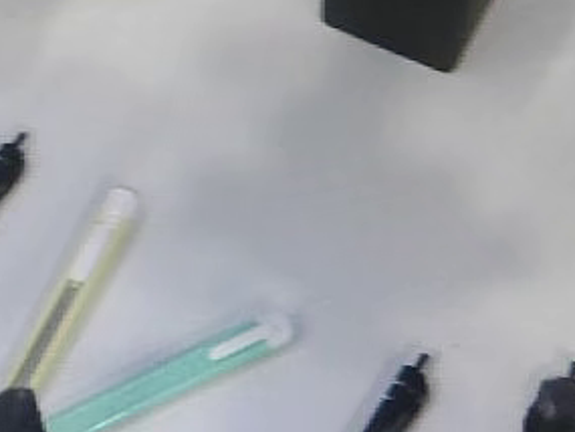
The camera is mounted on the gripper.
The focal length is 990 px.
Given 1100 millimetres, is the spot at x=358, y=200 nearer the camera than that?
Yes
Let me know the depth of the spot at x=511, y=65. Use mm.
490 millimetres
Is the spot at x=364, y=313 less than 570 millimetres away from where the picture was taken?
Yes
